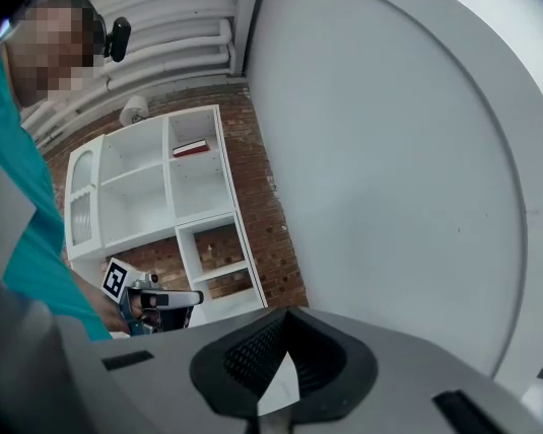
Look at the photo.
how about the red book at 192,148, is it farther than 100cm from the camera no
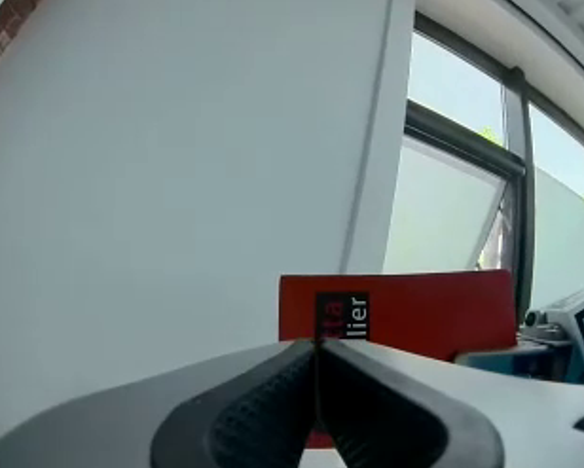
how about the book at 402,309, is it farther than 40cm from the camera no
